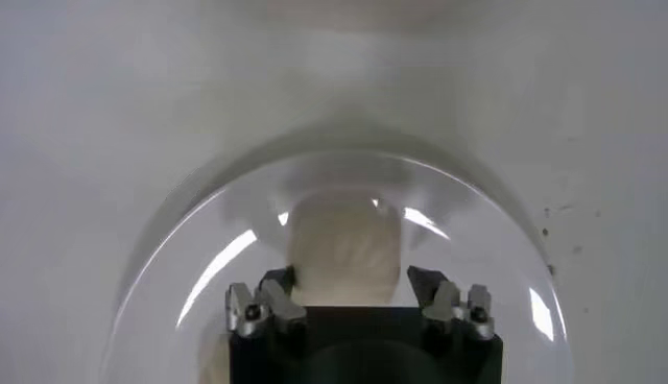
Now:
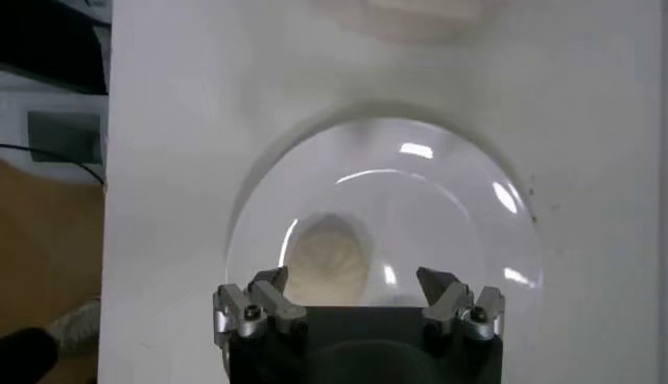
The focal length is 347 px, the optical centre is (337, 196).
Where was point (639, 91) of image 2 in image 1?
out of view
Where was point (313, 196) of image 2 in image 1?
[239, 268]
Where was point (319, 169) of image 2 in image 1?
[244, 230]
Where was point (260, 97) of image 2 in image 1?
[150, 127]
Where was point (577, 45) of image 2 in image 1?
[597, 26]
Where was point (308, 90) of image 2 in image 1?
[222, 111]
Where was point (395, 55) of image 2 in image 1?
[346, 53]
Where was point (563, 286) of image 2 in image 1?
[591, 355]
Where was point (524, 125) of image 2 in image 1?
[531, 142]
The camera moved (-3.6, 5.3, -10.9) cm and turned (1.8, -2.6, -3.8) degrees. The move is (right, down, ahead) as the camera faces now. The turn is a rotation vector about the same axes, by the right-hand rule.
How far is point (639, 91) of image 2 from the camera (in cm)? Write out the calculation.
Match in image 1: out of view, so can't triangulate
Depth by eye ~ 38.1 cm
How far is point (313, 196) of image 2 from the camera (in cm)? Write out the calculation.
Match in image 1: (239, 268)
Lens distortion: small
With the camera's turn undone = (239, 268) rotated by (-1.8, 2.6, 3.8) degrees = (250, 272)
Disparity in y = 272 - 196 = 76 px
Pixels from centre = 272 - 196 = 76 px
Depth = (focal length * move down - pixels from centre * move ahead) / disparity = (347 * 5.3 - 76 * (-10.9)) / 76 = (1839.1 - (-828.4)) / 76 = 2667.5 / 76 = 35.1 cm
